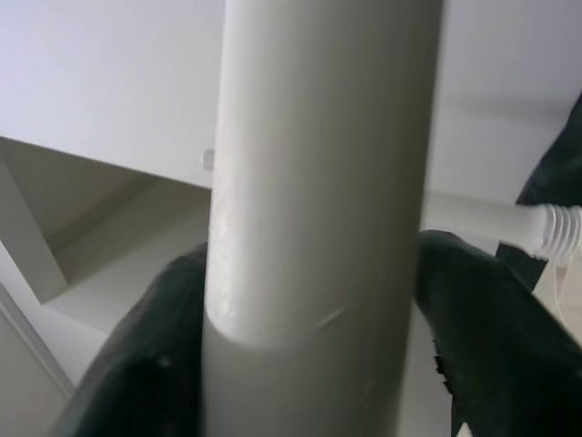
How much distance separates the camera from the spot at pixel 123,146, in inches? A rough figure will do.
33
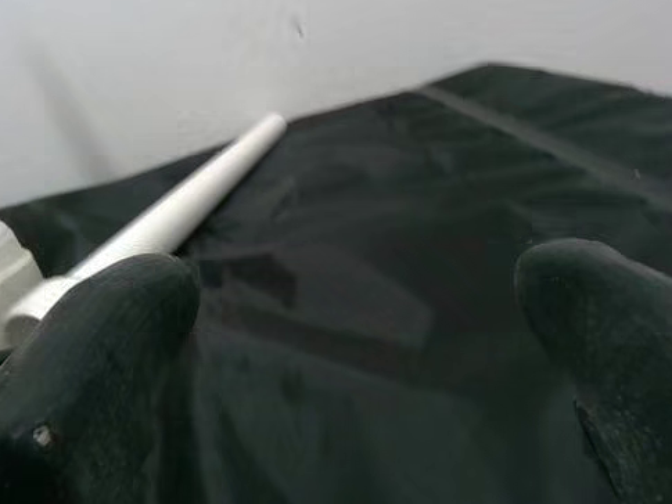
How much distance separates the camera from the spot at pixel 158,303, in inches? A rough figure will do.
3
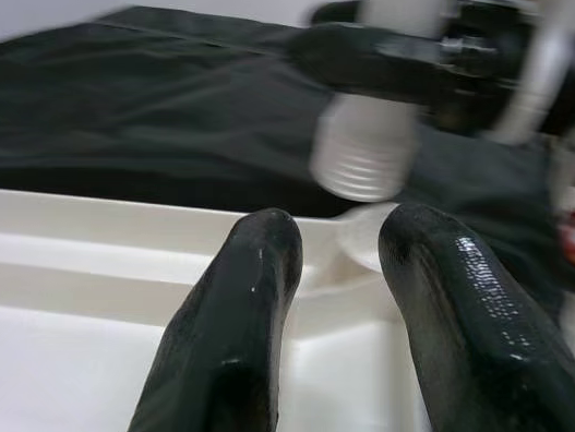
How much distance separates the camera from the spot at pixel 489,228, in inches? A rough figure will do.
11
